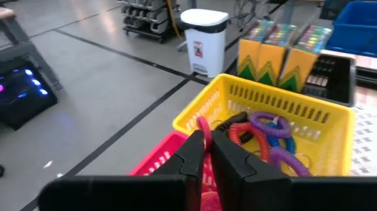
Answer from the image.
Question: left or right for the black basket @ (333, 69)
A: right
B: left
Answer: A

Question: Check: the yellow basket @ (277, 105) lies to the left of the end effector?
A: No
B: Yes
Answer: A

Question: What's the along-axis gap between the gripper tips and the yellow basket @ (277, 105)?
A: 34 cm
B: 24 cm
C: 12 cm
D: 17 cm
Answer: C

